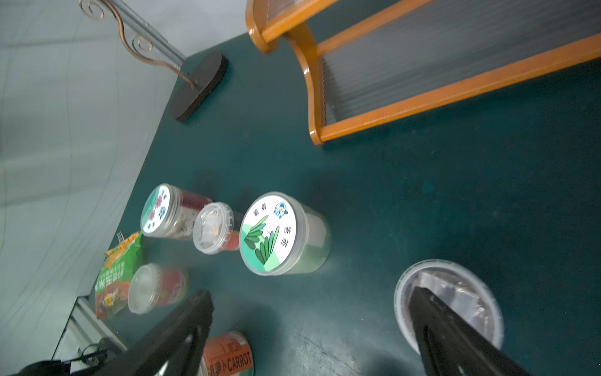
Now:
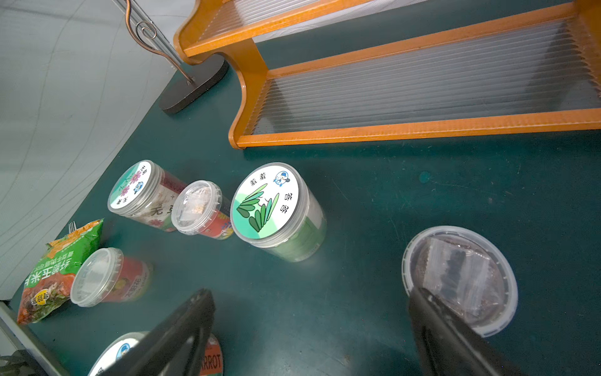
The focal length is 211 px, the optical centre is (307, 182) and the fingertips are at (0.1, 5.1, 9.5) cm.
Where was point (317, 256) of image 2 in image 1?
[324, 268]
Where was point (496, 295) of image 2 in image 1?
[484, 330]
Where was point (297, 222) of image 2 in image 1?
[298, 253]
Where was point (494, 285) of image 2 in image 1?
[481, 322]
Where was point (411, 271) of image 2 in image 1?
[402, 302]
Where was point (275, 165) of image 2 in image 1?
[274, 195]
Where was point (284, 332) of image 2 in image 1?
[299, 336]
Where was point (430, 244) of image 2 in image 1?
[421, 279]
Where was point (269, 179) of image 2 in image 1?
[269, 211]
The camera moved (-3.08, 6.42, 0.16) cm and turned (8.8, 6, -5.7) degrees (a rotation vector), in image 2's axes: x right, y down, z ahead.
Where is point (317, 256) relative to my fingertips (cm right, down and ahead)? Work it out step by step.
Match in image 1: (324, 268)
Lens distortion: small
Corrected for the turn = (324, 268) rotated by (-8.8, -6, 5.7) degrees = (291, 309)
Parallax in y = 309 - 256 = 53 px
Pixels from centre = 309 - 182 = 127 px
Depth = (focal length * move down - pixels from centre * move ahead) / parallax = (211 * 6.42 - 127 * 0.16) / 53 = (1354.62 - 20.32) / 53 = 1334.3 / 53 = 25.2 cm
Right of the camera ≈ 1.1 cm
Down from the camera ≈ 8.1 cm
Offset = (right, down, depth) - fingertips = (1.1, 8.1, 25.2) - (0.1, 5.1, 9.5) = (1.0, 3.0, 15.7) cm
Would the fingertips close on that exact spot? no
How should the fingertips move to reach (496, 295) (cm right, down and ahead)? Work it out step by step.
Match in image 1: (484, 330)
Lens distortion: small
Corrected for the turn = (484, 330) rotated by (-8.8, -6, 5.7) degrees = (452, 387)
Parallax in y = 387 - 295 = 92 px
Pixels from centre = 387 - 182 = 205 px
Depth = (focal length * move down - pixels from centre * move ahead) / parallax = (211 * 6.42 - 205 * 0.16) / 92 = (1354.62 - 32.8) / 92 = 1321.82 / 92 = 14.4 cm
Right of the camera ≈ 12.9 cm
Down from the camera ≈ 7.1 cm
Offset = (right, down, depth) - fingertips = (12.9, 7.1, 14.4) - (0.1, 5.1, 9.5) = (12.8, 2.0, 4.9) cm
Would the fingertips close on that exact spot? no
